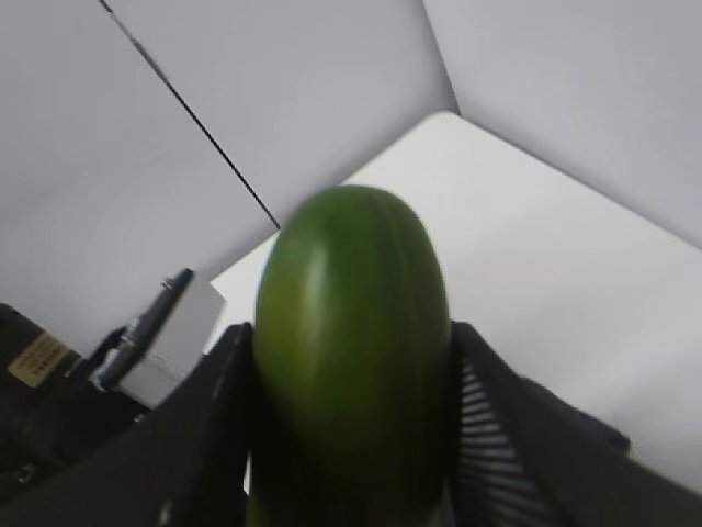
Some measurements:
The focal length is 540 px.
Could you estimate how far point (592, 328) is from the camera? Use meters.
I'd estimate 0.474 m.
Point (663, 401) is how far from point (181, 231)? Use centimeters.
Looks like 57.8 cm.
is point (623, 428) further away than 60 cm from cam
No
